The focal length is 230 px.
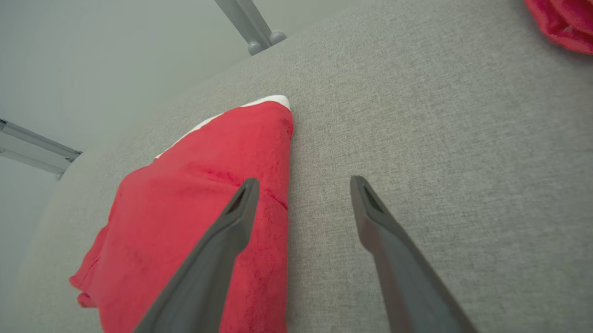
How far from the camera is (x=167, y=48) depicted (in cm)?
61.2

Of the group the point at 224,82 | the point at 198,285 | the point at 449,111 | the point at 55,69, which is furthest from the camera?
the point at 55,69

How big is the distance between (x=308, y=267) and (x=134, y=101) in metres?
0.90

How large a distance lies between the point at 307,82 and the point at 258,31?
1.483 feet

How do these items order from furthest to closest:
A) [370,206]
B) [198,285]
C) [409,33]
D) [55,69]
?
[55,69] → [409,33] → [370,206] → [198,285]

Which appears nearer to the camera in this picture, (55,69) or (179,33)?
(179,33)

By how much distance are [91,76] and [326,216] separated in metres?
0.90

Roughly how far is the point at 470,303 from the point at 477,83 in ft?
0.43

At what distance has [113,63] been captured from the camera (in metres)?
0.64

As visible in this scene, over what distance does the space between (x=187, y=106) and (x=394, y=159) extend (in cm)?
29.0

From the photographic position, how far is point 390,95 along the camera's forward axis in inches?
6.78

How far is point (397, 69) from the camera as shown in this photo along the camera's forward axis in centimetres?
18.0

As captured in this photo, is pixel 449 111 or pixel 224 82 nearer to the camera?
pixel 449 111

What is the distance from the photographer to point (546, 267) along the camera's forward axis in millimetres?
98

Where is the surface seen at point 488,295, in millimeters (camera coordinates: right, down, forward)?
(90, 61, 104)

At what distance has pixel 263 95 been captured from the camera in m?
0.24

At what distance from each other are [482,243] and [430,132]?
7.0 cm

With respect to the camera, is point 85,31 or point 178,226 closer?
point 178,226

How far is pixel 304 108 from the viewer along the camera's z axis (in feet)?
0.68

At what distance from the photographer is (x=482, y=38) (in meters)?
0.16

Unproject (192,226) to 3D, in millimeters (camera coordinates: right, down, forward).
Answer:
(-66, 39, 145)

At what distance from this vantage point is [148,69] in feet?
2.19

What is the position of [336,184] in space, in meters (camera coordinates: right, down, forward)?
(0.027, 0.013, 0.159)
